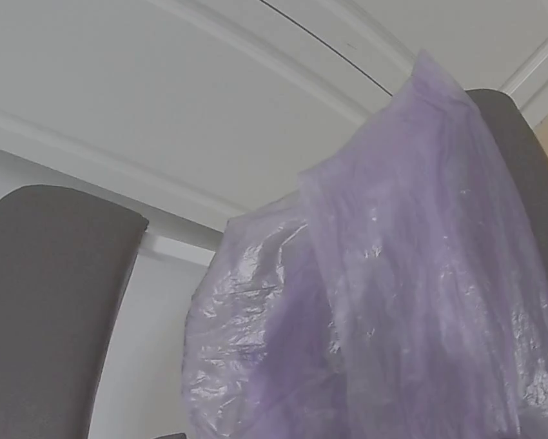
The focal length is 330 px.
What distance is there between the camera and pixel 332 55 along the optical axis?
0.51 m

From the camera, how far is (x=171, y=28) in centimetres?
46.4

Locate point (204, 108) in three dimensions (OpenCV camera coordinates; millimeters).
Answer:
(-113, -178, 542)

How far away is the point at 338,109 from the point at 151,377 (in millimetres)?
591

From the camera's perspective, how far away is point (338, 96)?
1.788ft

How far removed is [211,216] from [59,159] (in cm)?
29.6

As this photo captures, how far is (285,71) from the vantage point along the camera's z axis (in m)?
0.52

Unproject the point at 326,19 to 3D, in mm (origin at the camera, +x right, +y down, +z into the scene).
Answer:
(67, -303, 471)

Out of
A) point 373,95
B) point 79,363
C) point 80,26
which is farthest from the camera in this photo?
point 373,95

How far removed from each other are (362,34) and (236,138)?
26.2 centimetres

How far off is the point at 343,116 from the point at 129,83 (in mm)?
349

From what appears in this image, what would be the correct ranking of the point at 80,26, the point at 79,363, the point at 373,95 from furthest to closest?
the point at 373,95
the point at 80,26
the point at 79,363

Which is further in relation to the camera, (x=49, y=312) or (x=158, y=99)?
(x=158, y=99)

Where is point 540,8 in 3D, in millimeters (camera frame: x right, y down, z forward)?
(445, -406, 438)

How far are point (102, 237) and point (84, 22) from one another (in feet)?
1.05

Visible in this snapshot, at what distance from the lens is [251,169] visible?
24.26 inches

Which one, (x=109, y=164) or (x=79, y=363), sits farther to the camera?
(x=109, y=164)

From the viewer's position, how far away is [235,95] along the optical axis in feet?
1.75

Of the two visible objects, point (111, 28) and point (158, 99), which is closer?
point (111, 28)

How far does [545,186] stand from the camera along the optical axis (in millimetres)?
146

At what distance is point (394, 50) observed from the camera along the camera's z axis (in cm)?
50.1

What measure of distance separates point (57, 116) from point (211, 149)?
265 millimetres

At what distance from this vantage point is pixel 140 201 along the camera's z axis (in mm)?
627
